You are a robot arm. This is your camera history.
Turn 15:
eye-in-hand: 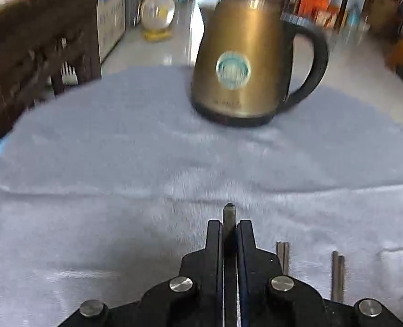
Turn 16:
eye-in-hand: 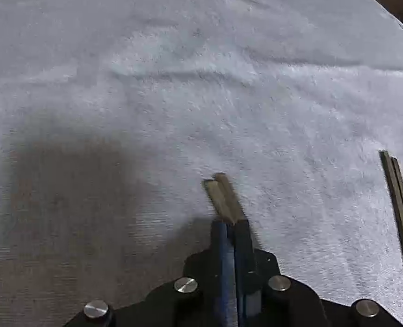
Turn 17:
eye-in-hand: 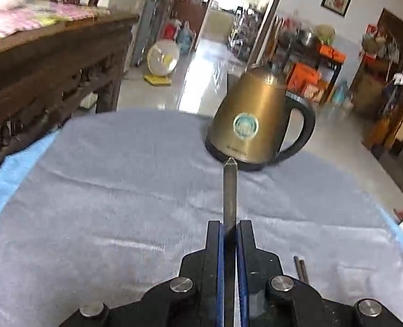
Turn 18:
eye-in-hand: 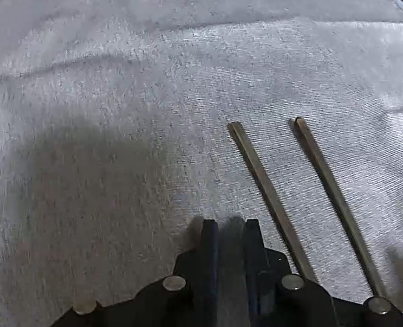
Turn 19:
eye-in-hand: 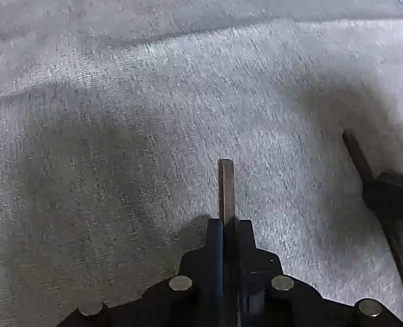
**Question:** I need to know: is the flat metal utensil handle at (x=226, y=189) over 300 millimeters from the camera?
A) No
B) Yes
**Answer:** A

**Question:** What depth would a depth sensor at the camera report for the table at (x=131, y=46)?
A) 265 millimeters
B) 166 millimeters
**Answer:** B

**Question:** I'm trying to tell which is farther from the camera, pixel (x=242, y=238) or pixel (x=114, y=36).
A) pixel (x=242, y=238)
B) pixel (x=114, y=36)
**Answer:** B

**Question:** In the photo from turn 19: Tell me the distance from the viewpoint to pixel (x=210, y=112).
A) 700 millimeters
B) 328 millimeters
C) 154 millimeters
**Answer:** C

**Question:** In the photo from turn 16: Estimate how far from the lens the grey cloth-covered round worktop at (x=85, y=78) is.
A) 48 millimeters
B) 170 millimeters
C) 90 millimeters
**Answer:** B

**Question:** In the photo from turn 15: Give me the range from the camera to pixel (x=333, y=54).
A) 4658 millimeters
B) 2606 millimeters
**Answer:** B

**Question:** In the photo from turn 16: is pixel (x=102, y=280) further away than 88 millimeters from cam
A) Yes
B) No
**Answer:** A

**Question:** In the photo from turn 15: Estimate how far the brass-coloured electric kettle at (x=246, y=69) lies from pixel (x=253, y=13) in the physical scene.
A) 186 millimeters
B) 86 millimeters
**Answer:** B

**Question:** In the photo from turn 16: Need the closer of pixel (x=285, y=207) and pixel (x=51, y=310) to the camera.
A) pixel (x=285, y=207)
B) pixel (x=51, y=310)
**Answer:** B

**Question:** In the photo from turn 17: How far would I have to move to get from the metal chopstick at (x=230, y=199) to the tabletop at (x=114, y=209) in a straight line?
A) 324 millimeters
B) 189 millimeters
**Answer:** A

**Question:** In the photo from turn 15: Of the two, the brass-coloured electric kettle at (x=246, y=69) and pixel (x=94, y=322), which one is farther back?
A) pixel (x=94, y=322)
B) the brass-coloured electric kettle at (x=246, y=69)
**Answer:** B

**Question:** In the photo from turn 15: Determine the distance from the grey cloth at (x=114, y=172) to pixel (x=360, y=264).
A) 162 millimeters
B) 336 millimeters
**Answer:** B

